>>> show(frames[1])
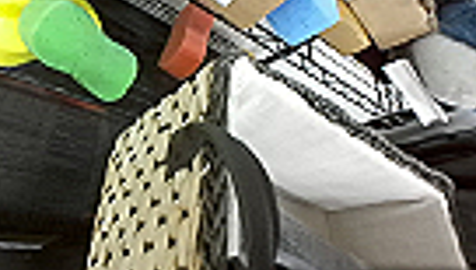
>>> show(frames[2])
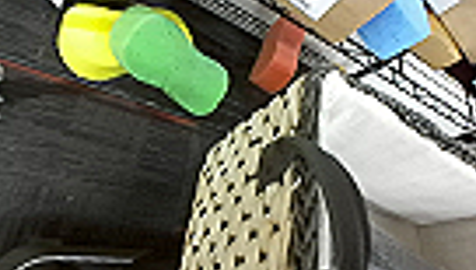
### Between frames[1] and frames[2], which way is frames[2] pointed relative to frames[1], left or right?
left

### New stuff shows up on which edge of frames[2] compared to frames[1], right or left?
left

